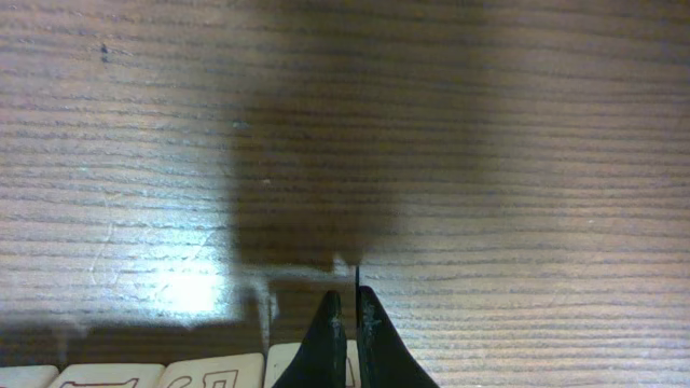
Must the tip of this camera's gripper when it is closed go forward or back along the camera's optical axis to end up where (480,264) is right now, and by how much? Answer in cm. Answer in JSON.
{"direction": "forward", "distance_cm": 2.0}

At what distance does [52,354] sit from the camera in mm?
105

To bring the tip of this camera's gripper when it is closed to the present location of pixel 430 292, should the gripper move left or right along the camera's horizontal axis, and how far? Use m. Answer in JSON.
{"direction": "right", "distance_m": 0.029}

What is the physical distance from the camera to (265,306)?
109mm

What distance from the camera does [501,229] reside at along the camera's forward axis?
0.372 feet

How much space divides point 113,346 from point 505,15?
15.3cm

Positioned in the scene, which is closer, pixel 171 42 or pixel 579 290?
pixel 171 42

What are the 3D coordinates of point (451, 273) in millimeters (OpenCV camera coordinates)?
(36, 26, 114)

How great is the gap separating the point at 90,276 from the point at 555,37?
0.154 m

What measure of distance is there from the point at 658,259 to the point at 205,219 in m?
0.154

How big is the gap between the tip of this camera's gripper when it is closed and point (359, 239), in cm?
2.5

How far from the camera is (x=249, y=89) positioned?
0.316 feet

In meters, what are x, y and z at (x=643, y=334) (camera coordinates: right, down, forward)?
(0.112, 0.053, 0.128)

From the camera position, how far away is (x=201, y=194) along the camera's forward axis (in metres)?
0.100

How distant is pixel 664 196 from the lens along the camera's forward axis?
118 mm

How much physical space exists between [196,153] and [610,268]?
14.2cm

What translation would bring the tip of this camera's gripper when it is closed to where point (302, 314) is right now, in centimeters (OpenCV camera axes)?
(-1.2, 0.4, 1.6)

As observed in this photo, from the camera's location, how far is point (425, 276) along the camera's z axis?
11.3 cm

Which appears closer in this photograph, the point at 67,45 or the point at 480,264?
the point at 67,45

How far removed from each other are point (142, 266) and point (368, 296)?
67mm

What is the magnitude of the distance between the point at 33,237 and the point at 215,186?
0.171 feet

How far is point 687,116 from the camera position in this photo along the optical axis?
0.370 feet

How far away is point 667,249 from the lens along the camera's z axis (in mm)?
122

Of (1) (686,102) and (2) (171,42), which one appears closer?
(2) (171,42)

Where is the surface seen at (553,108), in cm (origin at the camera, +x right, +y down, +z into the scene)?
(6.5, -2.6, 10.7)
